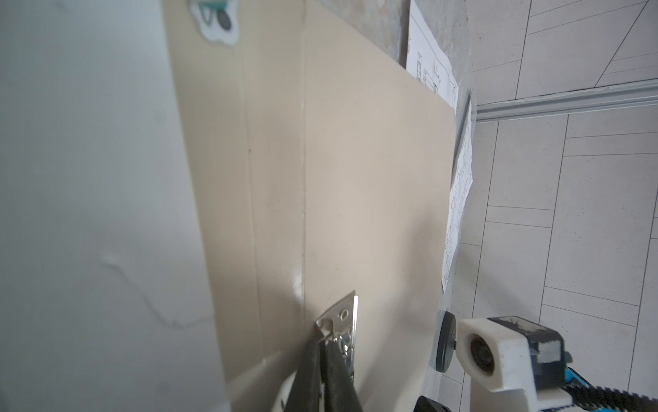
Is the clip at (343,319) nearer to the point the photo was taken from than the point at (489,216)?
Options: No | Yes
Yes
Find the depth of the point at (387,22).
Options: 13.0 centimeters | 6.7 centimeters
13.0 centimeters
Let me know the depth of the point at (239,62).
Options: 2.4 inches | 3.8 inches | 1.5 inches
2.4 inches
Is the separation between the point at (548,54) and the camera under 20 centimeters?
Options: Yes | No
No
